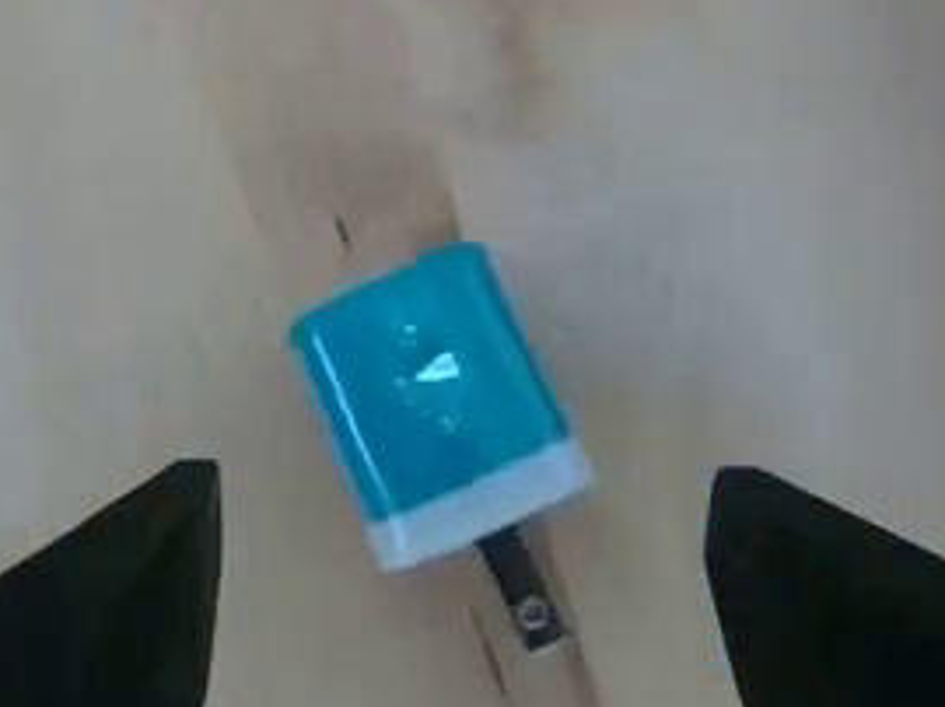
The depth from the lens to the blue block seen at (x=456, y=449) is 13.2 centimetres.
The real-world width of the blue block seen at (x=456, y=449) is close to 2.5 centimetres.
